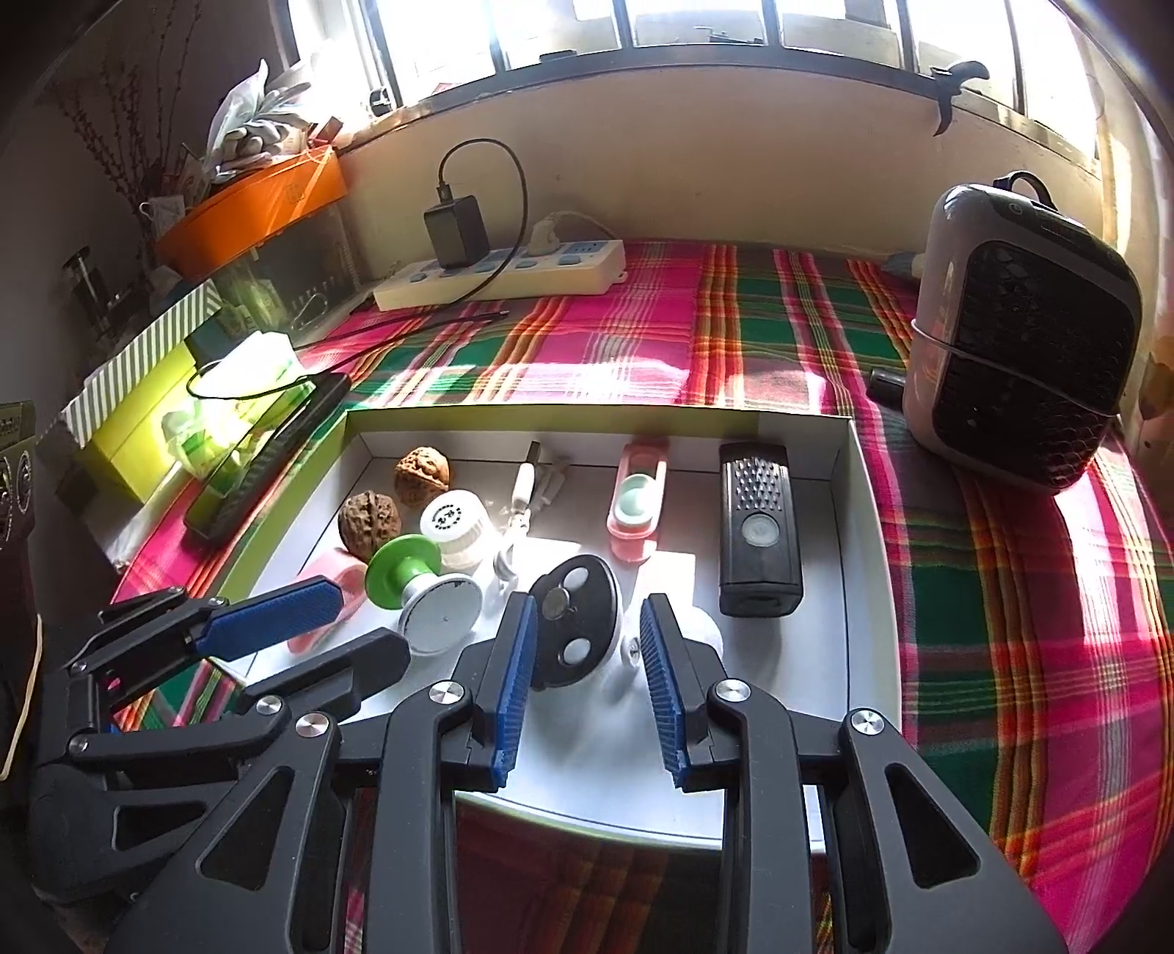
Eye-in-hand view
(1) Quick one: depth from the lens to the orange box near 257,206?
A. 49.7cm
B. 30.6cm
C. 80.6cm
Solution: B
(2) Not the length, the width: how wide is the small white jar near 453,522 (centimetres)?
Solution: 2.4cm
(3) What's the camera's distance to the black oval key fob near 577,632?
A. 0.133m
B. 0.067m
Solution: A
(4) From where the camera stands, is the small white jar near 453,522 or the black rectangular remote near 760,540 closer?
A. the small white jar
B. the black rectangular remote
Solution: B
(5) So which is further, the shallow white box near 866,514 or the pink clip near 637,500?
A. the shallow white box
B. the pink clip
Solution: B
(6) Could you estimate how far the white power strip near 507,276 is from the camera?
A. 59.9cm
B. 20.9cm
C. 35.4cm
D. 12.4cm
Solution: C
